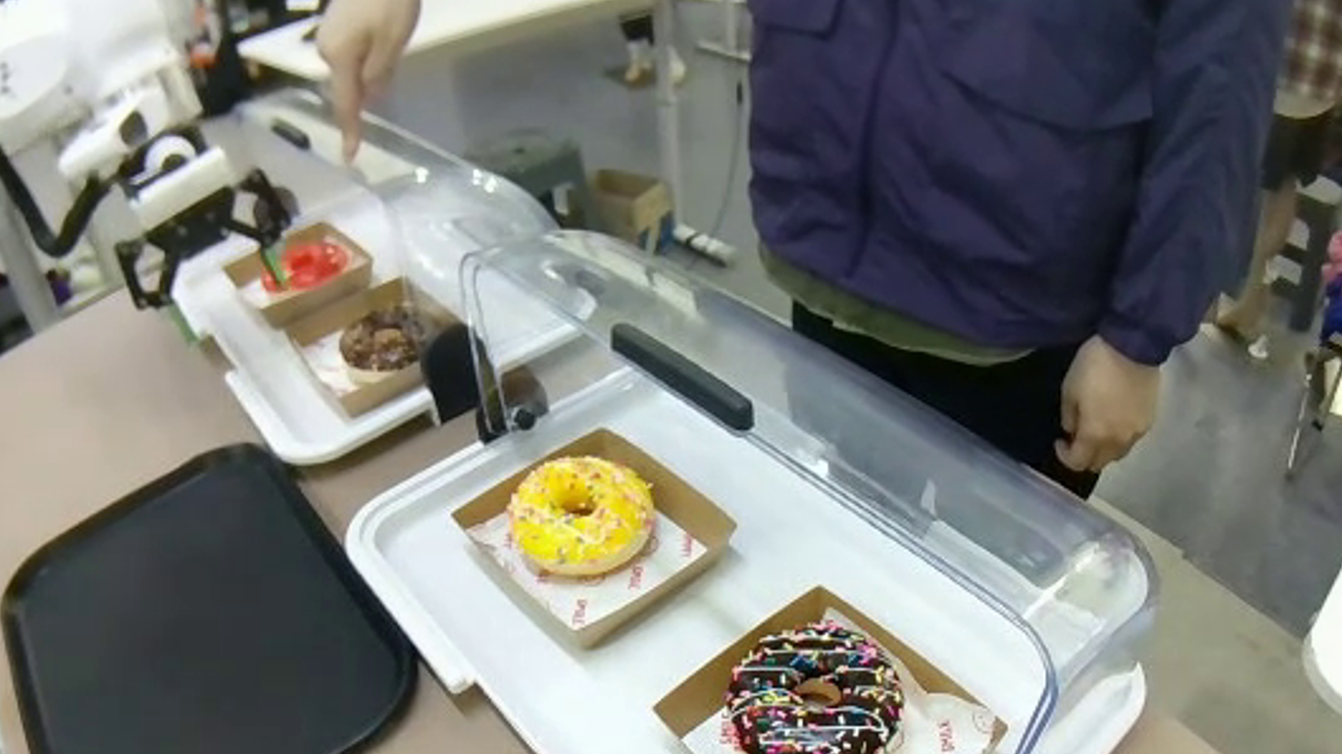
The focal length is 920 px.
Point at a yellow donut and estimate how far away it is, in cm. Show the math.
Pixel: (583, 512)
Edges: (510, 517), (652, 517)
Size in pixels = 652 - 510 = 142 px
Real size ≈ 9.1 cm
Distance = focal length × real size / size in pixels = 920 × 9.1 / 142 = 59.0 cm
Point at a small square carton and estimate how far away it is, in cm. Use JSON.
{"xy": [583, 608], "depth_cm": 55.8}
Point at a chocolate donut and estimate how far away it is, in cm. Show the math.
Pixel: (814, 697)
Edges: (733, 727), (897, 683)
Size in pixels = √((897 - 733)² + (727 - 683)²) = 170 px
Real size ≈ 9.0 cm
Distance = focal length × real size / size in pixels = 920 × 9.0 / 170 = 48.7 cm
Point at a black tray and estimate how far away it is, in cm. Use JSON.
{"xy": [201, 651], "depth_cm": 56.4}
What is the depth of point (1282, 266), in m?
2.253
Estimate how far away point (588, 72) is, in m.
2.483
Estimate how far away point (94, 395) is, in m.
0.810
